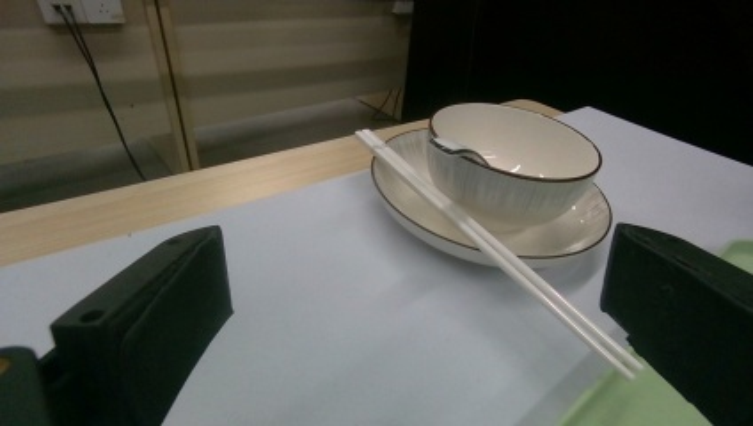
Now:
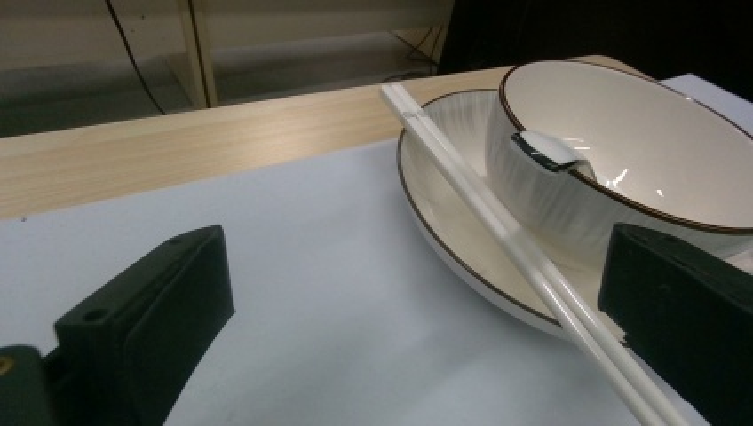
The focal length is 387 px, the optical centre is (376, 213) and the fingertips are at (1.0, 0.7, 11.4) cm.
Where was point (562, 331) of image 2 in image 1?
[482, 255]
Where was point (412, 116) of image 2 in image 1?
[379, 147]
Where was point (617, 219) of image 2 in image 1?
[498, 182]
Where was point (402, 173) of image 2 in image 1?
[378, 187]
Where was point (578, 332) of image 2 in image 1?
[489, 252]
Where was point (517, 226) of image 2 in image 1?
[450, 201]
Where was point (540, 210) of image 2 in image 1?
[460, 188]
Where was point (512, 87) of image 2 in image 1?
[438, 120]
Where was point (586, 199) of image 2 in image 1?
[479, 173]
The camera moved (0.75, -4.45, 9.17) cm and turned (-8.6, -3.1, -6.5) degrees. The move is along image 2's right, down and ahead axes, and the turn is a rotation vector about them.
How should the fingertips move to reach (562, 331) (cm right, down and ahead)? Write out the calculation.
Match in image 1: (482, 255)
Lens distortion: small
Corrected for the turn = (482, 255) rotated by (8.6, 3.1, 6.5) degrees = (502, 210)
Parallax in y = 210 - 331 = -121 px
Pixels from centre = 210 - 213 = -3 px
Depth = (focal length × move down - pixels from centre × move ahead) / parallax = (387 × (-4.45) - (-3) × 9.17) / (-121) = (-1722.15 - (-27.51)) / (-121) = -1694.64 / (-121) = 14.0 cm
Right of the camera = (x - centre x) × depth / focal length = (562 - 376) × 14.0 / 387 = 6.7 cm
Down from the camera = (y - centre y) × depth / focal length = (331 - 213) × 14.0 / 387 = 4.3 cm
From the fingertips = (right, down, depth) - fingertips = (6.7, 4.3, 14.0) - (1.0, 0.7, 11.4) = (5.7, 3.6, 2.6) cm
Would the fingertips close on that exact spot? no
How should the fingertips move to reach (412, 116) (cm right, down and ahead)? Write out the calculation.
Match in image 1: (379, 147)
Lens distortion: small
Corrected for the turn = (379, 147) rotated by (8.6, 3.1, 6.5) degrees = (412, 87)
Parallax in y = 87 - 116 = -29 px
Pixels from centre = 87 - 213 = -126 px
Depth = (focal length × move down - pixels from centre × move ahead) / parallax = (387 × (-4.45) - (-126) × 9.17) / (-29) = (-1722.15 - (-1155.42)) / (-29) = -566.73 / (-29) = 19.5 cm
Right of the camera = (x - centre x) × depth / focal length = (412 - 376) × 19.5 / 387 = 1.8 cm
Down from the camera = (y - centre y) × depth / focal length = (116 - 213) × 19.5 / 387 = -4.9 cm
From the fingertips = (right, down, depth) - fingertips = (1.8, -4.9, 19.5) - (1.0, 0.7, 11.4) = (0.8, -5.6, 8.1) cm
Would the fingertips close on that exact spot? no
